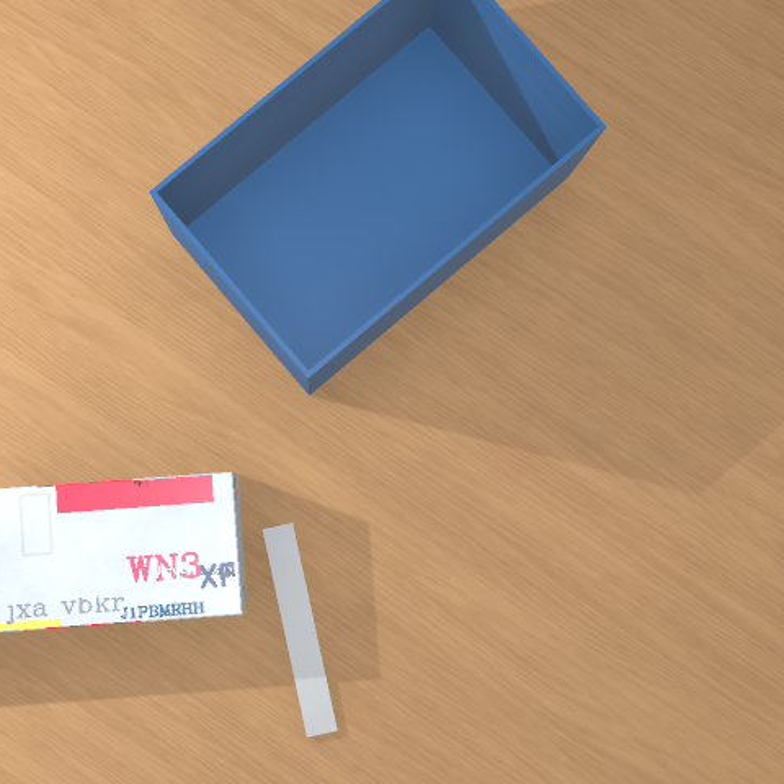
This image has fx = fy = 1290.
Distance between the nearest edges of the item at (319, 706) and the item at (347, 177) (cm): 7cm
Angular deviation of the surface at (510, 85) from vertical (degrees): 0°
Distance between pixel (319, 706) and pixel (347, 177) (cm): 29cm
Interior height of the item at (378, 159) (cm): 10cm
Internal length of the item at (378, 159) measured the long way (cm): 18cm
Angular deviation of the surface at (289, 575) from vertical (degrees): 90°
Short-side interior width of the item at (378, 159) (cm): 11cm
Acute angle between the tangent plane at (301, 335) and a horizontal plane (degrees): 0°
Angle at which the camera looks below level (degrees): 84°
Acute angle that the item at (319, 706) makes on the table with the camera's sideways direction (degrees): 77°
